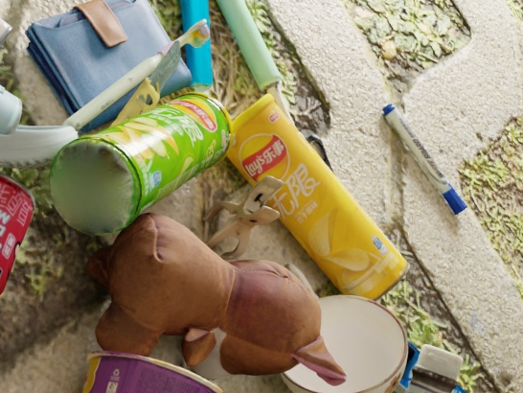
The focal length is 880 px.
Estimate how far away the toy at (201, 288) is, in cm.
69.6
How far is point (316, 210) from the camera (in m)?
0.795
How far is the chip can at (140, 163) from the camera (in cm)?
69.7
